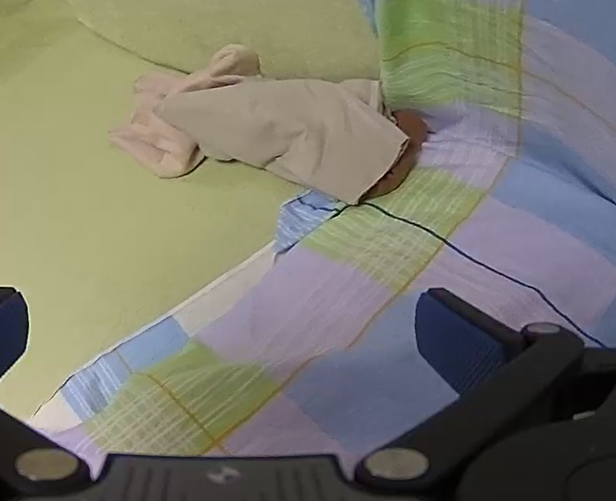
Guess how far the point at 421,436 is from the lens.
6.9cm

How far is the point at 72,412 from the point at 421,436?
53.9cm

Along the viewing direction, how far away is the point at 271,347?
52.8cm

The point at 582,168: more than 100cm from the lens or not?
no

